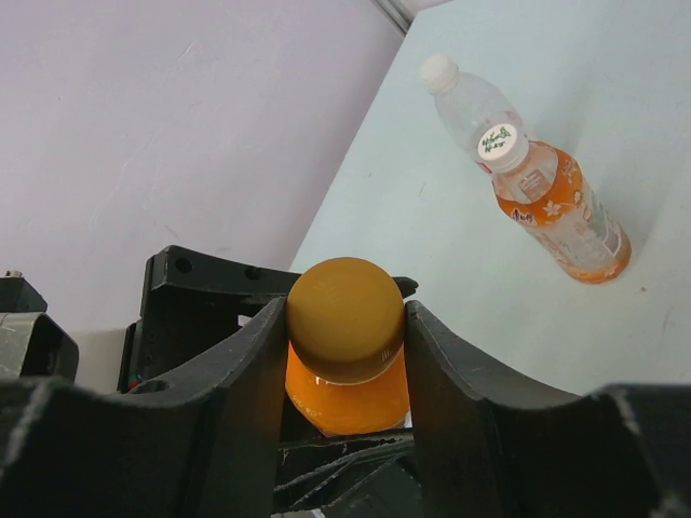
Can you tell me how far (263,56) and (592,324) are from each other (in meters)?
0.681

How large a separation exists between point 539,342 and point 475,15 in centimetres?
58.6

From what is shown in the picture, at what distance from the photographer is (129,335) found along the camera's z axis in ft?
0.597

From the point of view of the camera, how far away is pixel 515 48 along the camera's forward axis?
0.627 m

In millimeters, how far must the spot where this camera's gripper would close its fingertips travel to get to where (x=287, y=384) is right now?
42

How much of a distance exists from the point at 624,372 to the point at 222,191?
2.189 feet

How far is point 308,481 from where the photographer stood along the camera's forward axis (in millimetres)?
170

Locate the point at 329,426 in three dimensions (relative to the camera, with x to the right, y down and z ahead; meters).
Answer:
(-0.008, 0.063, 0.160)

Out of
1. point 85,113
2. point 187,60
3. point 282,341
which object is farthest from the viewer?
point 187,60

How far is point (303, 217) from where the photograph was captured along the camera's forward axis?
2.919ft

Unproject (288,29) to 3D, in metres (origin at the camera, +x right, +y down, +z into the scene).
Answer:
(-0.113, -0.428, 0.772)

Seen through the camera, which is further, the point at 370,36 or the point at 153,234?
the point at 370,36

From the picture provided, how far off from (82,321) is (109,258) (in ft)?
0.370

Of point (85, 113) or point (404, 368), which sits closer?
point (404, 368)

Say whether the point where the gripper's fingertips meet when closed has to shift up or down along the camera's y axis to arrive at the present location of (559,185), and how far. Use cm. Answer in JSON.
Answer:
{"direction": "up", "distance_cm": 7.1}

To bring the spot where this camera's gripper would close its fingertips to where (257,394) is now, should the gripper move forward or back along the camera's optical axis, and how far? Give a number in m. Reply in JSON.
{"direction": "back", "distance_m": 0.054}

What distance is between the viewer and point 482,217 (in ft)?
1.803

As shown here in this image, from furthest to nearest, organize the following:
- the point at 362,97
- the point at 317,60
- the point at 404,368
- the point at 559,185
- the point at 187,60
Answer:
the point at 362,97
the point at 317,60
the point at 187,60
the point at 559,185
the point at 404,368

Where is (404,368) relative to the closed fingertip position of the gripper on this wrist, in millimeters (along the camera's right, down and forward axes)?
(21, 23, 8)

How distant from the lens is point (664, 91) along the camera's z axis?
44.5cm

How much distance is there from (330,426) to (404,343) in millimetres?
44

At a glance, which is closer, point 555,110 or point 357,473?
point 357,473

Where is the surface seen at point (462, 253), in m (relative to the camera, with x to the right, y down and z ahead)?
(0.146, -0.011, 0.551)

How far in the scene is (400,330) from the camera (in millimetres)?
133

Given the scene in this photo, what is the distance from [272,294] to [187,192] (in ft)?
2.005

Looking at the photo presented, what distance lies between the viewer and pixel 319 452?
6.47 inches

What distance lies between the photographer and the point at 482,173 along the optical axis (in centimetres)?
57.9
